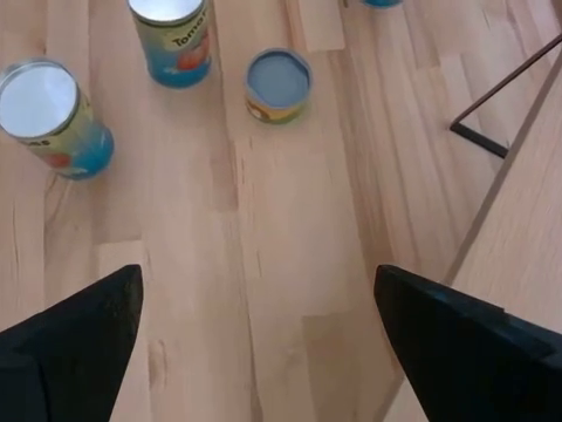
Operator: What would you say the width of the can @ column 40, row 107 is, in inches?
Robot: Roughly 2.4 in.
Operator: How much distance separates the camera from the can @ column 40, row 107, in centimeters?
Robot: About 28.7 cm from the camera.
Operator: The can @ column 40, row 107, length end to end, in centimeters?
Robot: Around 11.1 cm long.
